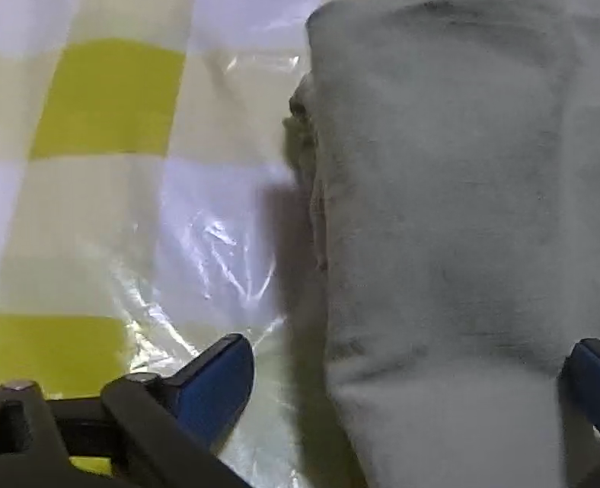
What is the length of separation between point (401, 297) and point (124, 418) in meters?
0.061

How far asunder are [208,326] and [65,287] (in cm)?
4.7

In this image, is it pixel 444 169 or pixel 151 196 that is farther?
pixel 151 196

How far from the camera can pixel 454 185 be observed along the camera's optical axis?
0.392 ft

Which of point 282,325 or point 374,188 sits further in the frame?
point 282,325

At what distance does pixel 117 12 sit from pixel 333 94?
0.138m

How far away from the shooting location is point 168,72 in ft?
0.665

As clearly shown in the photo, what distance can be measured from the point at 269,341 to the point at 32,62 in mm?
151

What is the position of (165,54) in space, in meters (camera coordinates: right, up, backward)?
(-0.054, 0.072, -0.207)

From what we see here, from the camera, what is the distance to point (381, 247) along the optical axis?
11.9 centimetres

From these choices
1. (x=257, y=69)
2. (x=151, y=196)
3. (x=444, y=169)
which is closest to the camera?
(x=444, y=169)

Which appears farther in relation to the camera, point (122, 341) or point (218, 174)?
point (218, 174)

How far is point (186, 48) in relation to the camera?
0.209 metres

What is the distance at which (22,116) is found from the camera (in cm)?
19.2

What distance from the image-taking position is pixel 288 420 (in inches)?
5.64

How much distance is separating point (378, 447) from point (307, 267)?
0.064 meters

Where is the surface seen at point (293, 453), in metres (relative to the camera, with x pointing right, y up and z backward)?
(-0.003, -0.053, -0.138)

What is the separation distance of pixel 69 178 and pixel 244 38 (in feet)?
0.286

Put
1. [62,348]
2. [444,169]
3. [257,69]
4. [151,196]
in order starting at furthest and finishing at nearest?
[257,69], [151,196], [62,348], [444,169]

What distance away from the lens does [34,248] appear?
16.7 cm

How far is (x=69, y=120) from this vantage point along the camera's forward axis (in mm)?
191

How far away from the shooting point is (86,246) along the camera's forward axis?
0.552ft

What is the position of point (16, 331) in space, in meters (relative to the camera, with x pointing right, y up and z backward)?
(-0.086, -0.027, -0.154)
